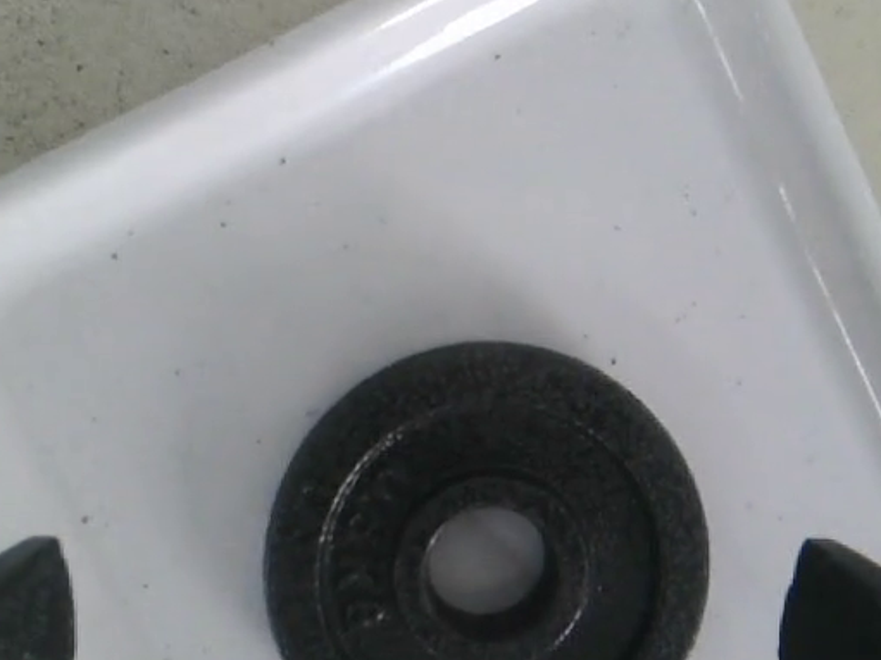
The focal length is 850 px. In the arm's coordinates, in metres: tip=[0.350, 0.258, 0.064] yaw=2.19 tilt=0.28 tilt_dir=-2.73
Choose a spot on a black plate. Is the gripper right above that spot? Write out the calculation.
Black plate: at (488, 560)
Spot straight below the gripper: (418, 503)
Offset right in the picture: about 0.016 m
Offset up in the picture: about -0.015 m
Picture right, in the arm's axes = (cos(yaw), sin(yaw)) = (cos(2.19), sin(2.19)) = (-0.580, 0.814)
Picture up, in the arm's axes = (-sin(yaw), cos(yaw)) = (-0.814, -0.580)
Move = offset right * picture right + offset up * picture up = 0.016 * (-0.580, 0.814) + (-0.015) * (-0.814, -0.580) = (0.003, 0.022) m
Goal = tip + move = (0.350, 0.258) + (0.003, 0.022) = (0.353, 0.280) m
Length of the move = sqrt(0.003^2 + 0.022^2) = 0.022 m
Lined up (within 0.02 m)? 0.022 >= 0.02, so no
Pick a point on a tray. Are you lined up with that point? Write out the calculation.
Tray: at (407, 200)
Spot straight below the gripper: (418, 503)
Offset right in the picture: about -0.003 m
Offset up in the picture: about 0.062 m
Picture right, in the arm's axes = (cos(yaw), sin(yaw)) = (cos(2.19), sin(2.19)) = (-0.580, 0.814)
Picture up, in the arm's axes = (-sin(yaw), cos(yaw)) = (-0.814, -0.580)
Move = offset right * picture right + offset up * picture up = -0.003 * (-0.580, 0.814) + 0.062 * (-0.814, -0.580) = (-0.049, -0.038) m
Goal = tip + move = (0.350, 0.258) + (-0.049, -0.038) = (0.301, 0.220) m
Length of the move = sqrt((-0.049)^2 + (-0.038)^2) = 0.062 m
Lined up (within 0.02 m)? 0.062 >= 0.02, so no
